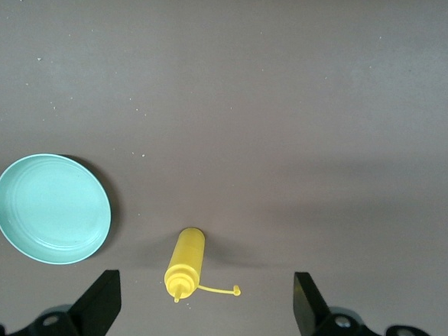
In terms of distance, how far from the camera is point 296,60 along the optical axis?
0.472 m

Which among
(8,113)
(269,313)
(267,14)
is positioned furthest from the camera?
(269,313)

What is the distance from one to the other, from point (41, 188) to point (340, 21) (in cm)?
57.1

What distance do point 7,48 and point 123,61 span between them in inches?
7.31

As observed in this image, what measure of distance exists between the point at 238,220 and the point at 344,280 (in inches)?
9.13

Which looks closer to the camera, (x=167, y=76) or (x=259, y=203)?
(x=167, y=76)

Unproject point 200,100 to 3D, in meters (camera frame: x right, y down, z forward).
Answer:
(-0.038, -0.111, 0.487)

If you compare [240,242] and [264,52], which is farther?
[240,242]

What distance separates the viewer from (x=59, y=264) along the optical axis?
525 mm

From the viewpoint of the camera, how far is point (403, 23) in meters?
0.459

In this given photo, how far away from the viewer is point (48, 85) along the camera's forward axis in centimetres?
48.9

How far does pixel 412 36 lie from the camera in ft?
1.515

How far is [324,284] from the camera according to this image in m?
0.548

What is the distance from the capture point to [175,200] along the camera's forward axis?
523mm

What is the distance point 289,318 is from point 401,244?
9.95 inches

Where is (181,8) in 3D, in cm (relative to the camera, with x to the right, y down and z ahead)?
(-6.6, -24.8, 46.1)

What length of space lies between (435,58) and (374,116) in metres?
0.130

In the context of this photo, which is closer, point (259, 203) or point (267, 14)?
point (267, 14)

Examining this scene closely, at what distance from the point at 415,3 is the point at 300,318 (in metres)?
0.526

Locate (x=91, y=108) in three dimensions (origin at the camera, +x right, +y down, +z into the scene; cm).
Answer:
(-22.0, -9.9, 49.4)

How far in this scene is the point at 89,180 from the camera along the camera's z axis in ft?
1.682

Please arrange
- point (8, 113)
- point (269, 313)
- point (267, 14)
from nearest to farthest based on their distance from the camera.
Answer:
point (267, 14), point (8, 113), point (269, 313)

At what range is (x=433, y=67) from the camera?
470mm
